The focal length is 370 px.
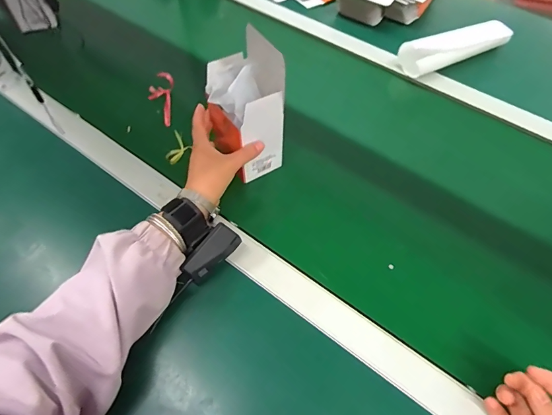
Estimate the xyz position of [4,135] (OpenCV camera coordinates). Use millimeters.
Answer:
(-394, -104, 542)

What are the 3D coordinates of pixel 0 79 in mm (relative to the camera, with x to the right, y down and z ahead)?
(-452, -210, 610)

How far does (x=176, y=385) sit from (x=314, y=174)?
30.3cm

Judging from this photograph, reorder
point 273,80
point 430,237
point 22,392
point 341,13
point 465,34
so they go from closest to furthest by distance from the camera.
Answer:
1. point 22,392
2. point 273,80
3. point 430,237
4. point 465,34
5. point 341,13

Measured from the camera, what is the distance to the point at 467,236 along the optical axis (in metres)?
0.475

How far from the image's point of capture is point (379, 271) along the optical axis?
1.603 ft

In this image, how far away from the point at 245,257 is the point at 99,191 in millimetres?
240

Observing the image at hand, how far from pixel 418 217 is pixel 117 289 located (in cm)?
36.7

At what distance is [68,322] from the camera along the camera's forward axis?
1.093 feet

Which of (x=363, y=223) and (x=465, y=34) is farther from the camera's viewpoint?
(x=465, y=34)

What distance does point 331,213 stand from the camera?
510mm

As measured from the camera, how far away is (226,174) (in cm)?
44.8

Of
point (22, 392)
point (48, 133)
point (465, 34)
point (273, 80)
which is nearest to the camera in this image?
point (22, 392)

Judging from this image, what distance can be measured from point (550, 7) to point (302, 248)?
2.351 metres

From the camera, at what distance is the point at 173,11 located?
1.051m

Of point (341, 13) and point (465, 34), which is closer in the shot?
point (465, 34)

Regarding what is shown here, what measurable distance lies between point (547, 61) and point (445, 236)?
1.520ft

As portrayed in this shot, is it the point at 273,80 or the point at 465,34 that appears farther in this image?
the point at 465,34

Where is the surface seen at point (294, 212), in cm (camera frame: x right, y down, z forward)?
(2.7, 0.7, 51.7)

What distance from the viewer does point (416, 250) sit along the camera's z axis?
47.8 centimetres

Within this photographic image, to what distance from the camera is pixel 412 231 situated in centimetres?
48.4

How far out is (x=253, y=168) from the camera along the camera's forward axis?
50.3 cm

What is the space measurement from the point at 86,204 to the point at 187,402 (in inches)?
11.94
